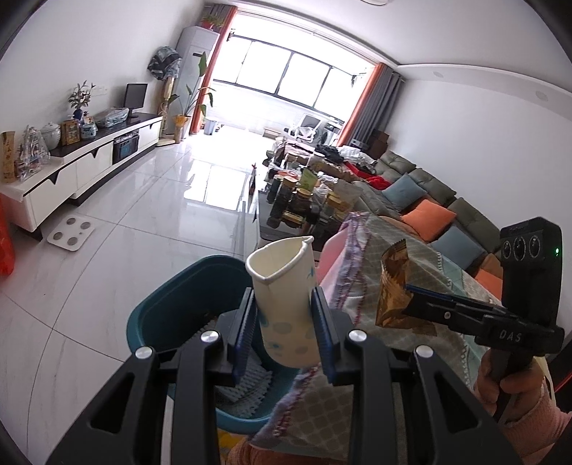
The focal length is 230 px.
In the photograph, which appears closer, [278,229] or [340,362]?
[340,362]

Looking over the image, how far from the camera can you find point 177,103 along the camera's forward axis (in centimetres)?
241.4

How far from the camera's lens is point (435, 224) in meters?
1.655

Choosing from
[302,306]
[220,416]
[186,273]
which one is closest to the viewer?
[302,306]

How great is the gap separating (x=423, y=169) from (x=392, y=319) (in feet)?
9.806

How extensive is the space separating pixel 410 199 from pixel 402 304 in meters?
2.278

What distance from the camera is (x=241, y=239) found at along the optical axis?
1.499m

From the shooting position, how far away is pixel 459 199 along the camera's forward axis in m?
1.690

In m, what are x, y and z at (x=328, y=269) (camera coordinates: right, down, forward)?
(0.106, 0.092, 0.552)

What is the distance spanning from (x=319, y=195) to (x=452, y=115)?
2.500 m

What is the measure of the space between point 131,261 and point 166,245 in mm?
248

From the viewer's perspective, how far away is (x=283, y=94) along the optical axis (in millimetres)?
4211

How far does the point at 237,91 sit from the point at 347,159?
2.897 m

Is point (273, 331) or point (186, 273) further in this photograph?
point (186, 273)

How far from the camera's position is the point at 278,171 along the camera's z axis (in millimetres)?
1418

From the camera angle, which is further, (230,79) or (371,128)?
(230,79)

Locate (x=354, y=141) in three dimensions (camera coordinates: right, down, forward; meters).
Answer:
(1.112, -1.493, 3.340)

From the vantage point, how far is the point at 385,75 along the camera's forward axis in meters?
2.836

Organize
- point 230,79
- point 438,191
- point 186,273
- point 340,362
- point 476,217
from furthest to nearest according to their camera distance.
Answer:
point 230,79, point 438,191, point 476,217, point 186,273, point 340,362

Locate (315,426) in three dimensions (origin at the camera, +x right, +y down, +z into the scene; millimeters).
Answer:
(21, 136, 113)

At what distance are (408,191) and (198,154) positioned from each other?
2.475m

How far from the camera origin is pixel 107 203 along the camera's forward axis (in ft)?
3.989

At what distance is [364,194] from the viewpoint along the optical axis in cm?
209.5
